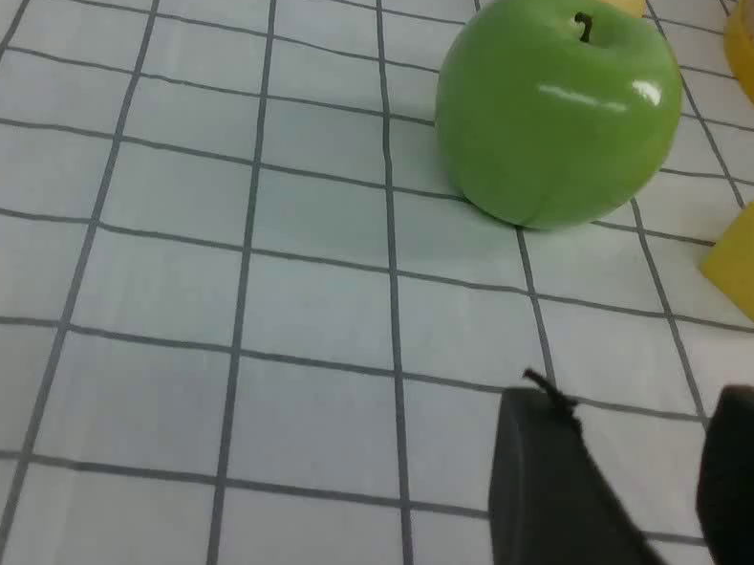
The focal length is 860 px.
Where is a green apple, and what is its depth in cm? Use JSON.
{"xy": [560, 77], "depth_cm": 26.3}
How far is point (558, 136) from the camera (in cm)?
26.7
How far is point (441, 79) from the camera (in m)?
0.296
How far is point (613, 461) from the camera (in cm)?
25.0
